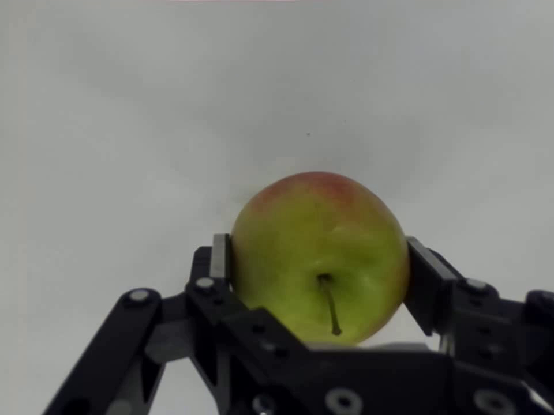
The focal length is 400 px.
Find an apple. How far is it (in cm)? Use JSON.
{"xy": [314, 231], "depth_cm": 13.5}
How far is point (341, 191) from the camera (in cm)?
14.4
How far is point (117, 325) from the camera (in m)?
0.103
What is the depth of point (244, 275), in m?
0.146
